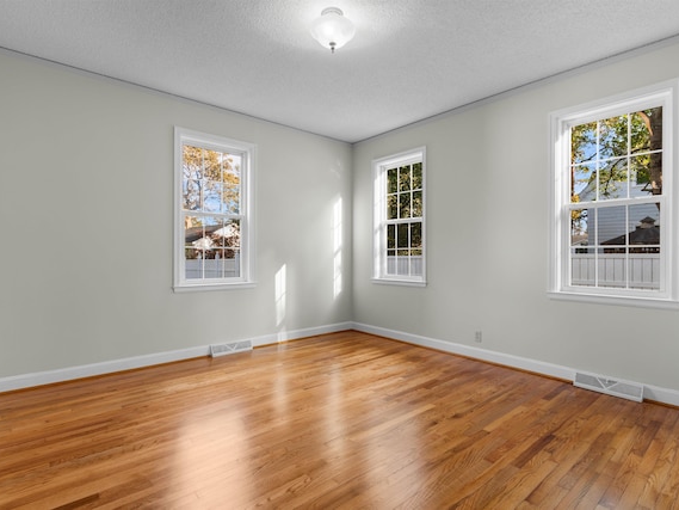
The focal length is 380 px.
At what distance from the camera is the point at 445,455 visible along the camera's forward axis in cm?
226

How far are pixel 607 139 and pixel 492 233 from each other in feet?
4.43

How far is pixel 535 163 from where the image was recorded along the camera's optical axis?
3825 millimetres

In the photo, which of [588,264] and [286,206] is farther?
[286,206]

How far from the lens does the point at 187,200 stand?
4.49 metres

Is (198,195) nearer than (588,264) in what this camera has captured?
No

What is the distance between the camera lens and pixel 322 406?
3.01 meters

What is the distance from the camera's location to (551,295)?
368cm

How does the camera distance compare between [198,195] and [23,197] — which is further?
[198,195]

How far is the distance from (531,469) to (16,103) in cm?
480

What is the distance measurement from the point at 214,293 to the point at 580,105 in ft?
14.0

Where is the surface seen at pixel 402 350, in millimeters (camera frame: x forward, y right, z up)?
(4754, 789, -1185)

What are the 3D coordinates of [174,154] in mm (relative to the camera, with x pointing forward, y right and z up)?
(4281, -1807, 1103)

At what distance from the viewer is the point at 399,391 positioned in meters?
3.34

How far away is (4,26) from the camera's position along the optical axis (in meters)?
3.03

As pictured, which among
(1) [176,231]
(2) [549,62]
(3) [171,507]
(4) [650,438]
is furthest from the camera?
(1) [176,231]

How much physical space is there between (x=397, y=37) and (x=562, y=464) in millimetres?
3183

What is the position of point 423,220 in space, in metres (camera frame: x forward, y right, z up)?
(4.94, 1.08, 0.45)

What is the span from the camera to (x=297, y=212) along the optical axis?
17.6 ft

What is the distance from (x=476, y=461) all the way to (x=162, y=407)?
2.31 meters

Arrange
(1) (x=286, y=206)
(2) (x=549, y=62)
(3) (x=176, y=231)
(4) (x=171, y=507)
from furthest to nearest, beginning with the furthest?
(1) (x=286, y=206) > (3) (x=176, y=231) > (2) (x=549, y=62) > (4) (x=171, y=507)

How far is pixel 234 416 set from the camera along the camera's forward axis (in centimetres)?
285

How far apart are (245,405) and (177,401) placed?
574mm
